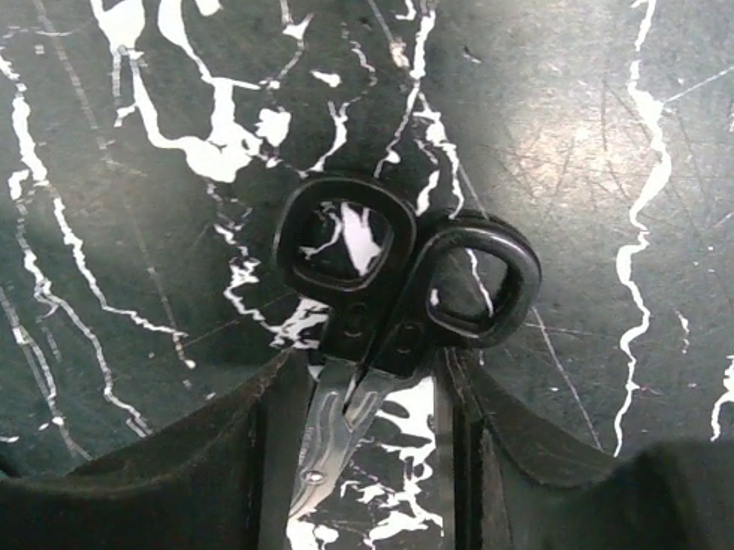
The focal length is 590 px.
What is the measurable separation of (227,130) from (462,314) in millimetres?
69

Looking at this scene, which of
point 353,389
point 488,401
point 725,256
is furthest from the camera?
point 353,389

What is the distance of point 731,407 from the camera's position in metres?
0.154

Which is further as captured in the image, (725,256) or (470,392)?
(725,256)

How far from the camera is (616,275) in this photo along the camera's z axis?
13.7 cm

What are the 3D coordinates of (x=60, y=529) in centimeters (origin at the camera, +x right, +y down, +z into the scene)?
(-2.3, 1.9, 4.4)

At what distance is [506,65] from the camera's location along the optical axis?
116 millimetres

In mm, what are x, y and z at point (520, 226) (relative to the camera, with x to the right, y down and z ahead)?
(35, -11, 133)

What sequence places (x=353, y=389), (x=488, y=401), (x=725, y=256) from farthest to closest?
(x=353, y=389) > (x=725, y=256) > (x=488, y=401)

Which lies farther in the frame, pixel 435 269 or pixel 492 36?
pixel 435 269

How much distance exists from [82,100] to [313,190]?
5.1cm

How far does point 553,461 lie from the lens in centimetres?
7.3

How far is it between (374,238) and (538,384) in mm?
61

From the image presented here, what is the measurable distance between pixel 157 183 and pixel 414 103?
59 millimetres

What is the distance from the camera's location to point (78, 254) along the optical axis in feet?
0.474

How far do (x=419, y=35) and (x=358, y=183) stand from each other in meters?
0.032

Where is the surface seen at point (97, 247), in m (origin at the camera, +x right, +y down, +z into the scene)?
(-0.064, -0.006, 0.143)

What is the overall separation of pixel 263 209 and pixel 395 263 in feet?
0.106

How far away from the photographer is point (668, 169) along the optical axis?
12.4 centimetres

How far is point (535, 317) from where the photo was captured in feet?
0.473

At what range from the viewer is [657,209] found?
0.421ft

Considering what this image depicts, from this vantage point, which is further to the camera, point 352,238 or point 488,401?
point 352,238

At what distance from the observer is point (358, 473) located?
0.575 feet
